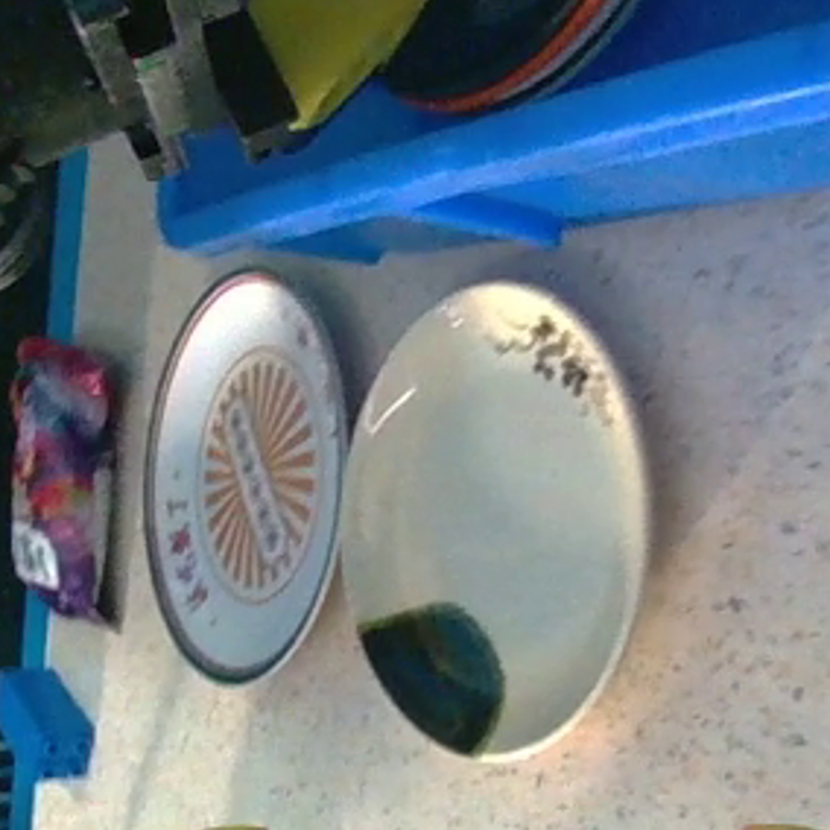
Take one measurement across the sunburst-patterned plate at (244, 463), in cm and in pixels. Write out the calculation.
Actual size: about 17.6 cm
Opposite edges: (223, 682), (264, 272)
Apparent size = sqrt((264 - 223)^2 + (682 - 272)^2) = 412 px
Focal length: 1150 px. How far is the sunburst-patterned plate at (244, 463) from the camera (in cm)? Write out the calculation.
Distance = focal length * actual size / apparent size = 1150 * 17.6 / 412 = 49.1 cm
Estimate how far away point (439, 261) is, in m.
0.418
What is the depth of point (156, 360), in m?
0.607
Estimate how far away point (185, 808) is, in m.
0.553
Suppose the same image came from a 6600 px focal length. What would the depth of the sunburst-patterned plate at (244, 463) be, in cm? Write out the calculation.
Distance = focal length * actual size / apparent size = 6600 * 17.6 / 412 = 281.9 cm
